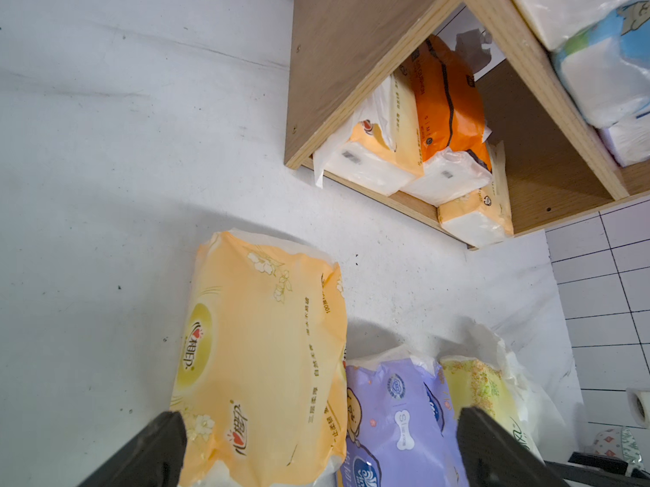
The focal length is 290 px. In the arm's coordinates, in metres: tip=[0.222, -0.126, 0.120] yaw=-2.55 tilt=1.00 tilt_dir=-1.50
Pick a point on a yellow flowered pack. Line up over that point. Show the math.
Yellow flowered pack: pixel (260, 400)
Going straight down, the gripper lands at: (237, 404)
Gap right in the image ~ 0.012 m
Gap up in the image ~ 0.002 m
Image right, in the arm's axes = (cos(yaw), sin(yaw)) = (cos(-2.55), sin(-2.55)) = (-0.830, -0.558)
Image up, in the arm's axes = (-sin(yaw), cos(yaw)) = (0.558, -0.830)
Move = gap right * image right + gap up * image up = 0.012 * (-0.830, -0.558) + 0.002 * (0.558, -0.830) = (-0.009, -0.008) m
Target = tip + move = (0.222, -0.126) + (-0.009, -0.008) = (0.213, -0.134) m
Length of the move = sqrt((-0.009)**2 + (-0.008)**2) = 0.012 m
Lined up before moving (within 0.02 m)? 0.012 < 0.02, so yes
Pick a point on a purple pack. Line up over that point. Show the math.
Purple pack: pixel (400, 473)
Going straight down, the gripper lands at: (237, 404)
Gap right in the image ~ 0.111 m
Gap up in the image ~ -0.042 m
Image right, in the arm's axes = (cos(yaw), sin(yaw)) = (cos(-2.55), sin(-2.55)) = (-0.830, -0.558)
Image up, in the arm's axes = (-sin(yaw), cos(yaw)) = (0.558, -0.830)
Move = gap right * image right + gap up * image up = 0.111 * (-0.830, -0.558) + (-0.042) * (0.558, -0.830) = (-0.116, -0.027) m
Target = tip + move = (0.222, -0.126) + (-0.116, -0.027) = (0.106, -0.153) m
Length of the move = sqrt((-0.116)**2 + (-0.027)**2) = 0.119 m
Lined up before moving (within 0.02 m)? 0.119 >= 0.02, so no
